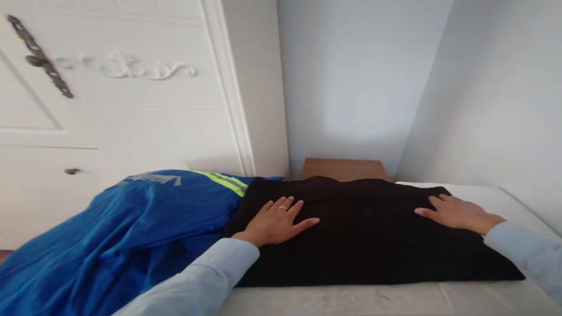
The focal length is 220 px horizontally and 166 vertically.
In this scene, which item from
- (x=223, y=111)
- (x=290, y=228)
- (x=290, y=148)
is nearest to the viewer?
(x=290, y=228)

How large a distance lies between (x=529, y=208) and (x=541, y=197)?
2.11 inches

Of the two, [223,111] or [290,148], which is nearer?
[223,111]

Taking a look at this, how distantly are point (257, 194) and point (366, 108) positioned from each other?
3.182ft

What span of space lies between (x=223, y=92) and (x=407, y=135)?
3.559ft

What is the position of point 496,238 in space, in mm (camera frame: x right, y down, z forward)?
(311, 158, 246)

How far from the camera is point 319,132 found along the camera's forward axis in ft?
4.397

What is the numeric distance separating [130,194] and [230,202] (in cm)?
17.4

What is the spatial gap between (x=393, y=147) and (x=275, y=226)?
1170mm

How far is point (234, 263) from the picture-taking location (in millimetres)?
326

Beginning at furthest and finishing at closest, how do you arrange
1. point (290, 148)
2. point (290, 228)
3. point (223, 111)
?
1. point (290, 148)
2. point (223, 111)
3. point (290, 228)

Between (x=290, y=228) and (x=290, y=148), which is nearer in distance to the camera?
(x=290, y=228)

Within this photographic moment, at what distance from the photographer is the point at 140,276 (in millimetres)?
363

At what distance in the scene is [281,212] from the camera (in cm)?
47.4

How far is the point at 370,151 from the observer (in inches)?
52.68

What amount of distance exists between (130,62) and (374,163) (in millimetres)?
1096

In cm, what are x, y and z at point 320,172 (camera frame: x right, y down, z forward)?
(19.9, 9.4, 110.7)

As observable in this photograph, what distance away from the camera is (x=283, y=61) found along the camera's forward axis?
1185 mm

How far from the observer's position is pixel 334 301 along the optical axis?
29.9cm

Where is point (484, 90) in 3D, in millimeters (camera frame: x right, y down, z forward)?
(709, -330, 646)

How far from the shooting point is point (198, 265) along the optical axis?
324 millimetres

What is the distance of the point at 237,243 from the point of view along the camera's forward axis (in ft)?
1.170
